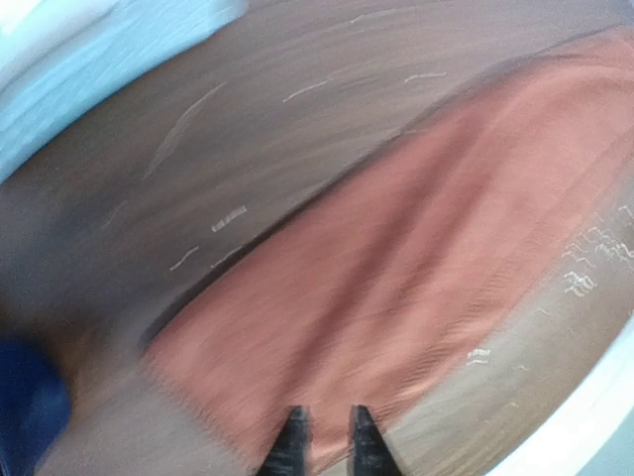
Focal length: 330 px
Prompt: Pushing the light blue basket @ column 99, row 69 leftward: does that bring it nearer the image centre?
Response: no

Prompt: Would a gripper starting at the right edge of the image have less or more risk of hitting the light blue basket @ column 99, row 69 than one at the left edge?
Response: less

